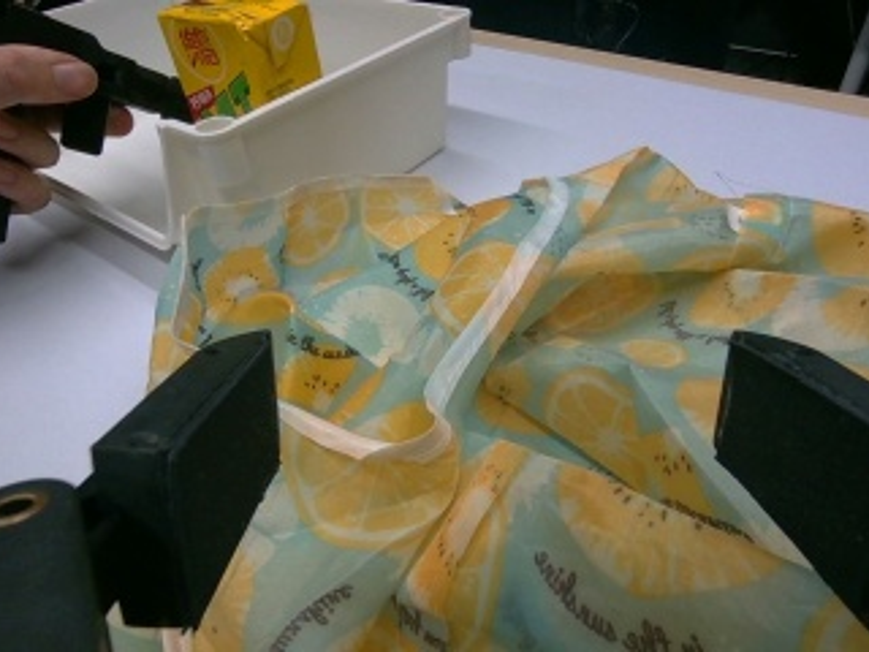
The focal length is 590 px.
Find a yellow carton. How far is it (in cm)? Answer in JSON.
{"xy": [243, 47], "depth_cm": 28.5}
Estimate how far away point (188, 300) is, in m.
0.199
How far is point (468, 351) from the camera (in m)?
0.170
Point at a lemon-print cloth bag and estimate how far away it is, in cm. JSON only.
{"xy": [503, 509], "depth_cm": 13.1}
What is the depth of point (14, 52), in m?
0.252
